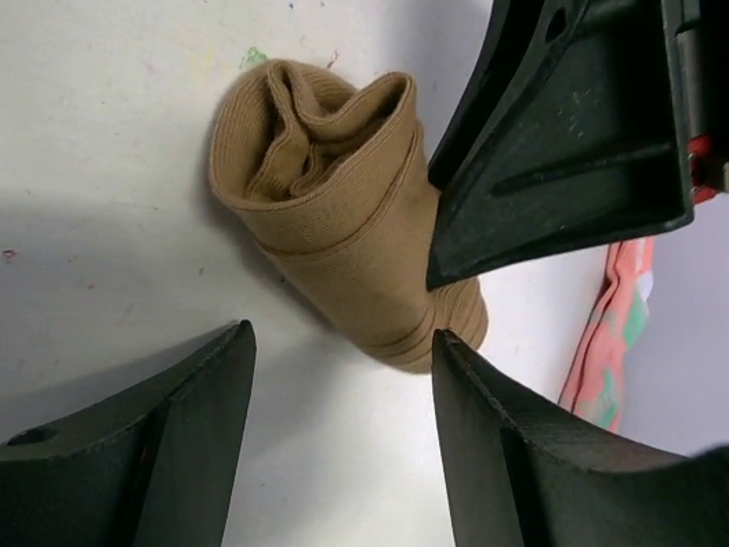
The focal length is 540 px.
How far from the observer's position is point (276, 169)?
0.440ft

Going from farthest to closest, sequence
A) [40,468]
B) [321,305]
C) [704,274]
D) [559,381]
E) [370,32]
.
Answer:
[704,274] > [559,381] > [370,32] > [321,305] > [40,468]

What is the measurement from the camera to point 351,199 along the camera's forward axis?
12.3 centimetres

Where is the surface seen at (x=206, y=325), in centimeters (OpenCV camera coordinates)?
(-4.2, 1.4, 14.2)

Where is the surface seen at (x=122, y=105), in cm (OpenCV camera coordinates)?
(-5.3, -3.7, 11.7)

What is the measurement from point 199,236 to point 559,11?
0.108 meters

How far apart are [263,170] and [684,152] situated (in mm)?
111

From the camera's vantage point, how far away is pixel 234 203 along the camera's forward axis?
0.404ft

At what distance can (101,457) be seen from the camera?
65 millimetres

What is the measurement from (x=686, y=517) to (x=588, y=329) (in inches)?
17.09

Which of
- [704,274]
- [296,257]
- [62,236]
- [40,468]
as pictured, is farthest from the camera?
[704,274]

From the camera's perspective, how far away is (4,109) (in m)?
0.100

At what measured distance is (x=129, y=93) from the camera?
118 millimetres

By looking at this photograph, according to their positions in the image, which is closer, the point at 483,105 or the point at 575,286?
the point at 483,105

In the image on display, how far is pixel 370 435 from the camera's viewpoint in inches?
8.31

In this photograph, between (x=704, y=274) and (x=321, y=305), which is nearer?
(x=321, y=305)

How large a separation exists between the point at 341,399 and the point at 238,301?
0.063 m

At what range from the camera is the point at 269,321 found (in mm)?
160

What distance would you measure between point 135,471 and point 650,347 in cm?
61.9

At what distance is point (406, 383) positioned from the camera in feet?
0.746

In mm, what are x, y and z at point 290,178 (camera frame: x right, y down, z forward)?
(-19, -24, 137)

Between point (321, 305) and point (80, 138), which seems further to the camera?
point (321, 305)

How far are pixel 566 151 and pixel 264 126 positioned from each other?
0.085m
